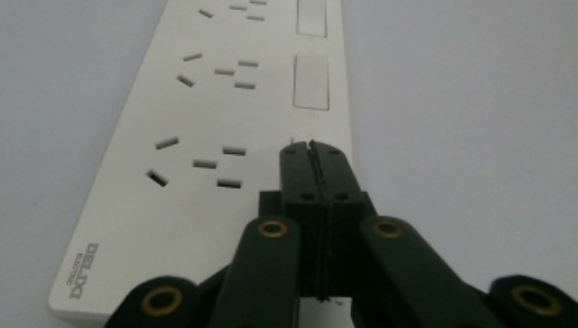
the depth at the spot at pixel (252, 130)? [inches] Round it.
5 in.

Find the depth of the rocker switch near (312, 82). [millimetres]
144 mm.

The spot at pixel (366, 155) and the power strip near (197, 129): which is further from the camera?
The spot at pixel (366, 155).

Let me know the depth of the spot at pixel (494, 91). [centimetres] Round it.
19 cm.

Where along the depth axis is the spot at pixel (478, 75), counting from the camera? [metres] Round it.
0.20 m.

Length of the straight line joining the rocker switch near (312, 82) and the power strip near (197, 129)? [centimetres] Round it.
5 cm.

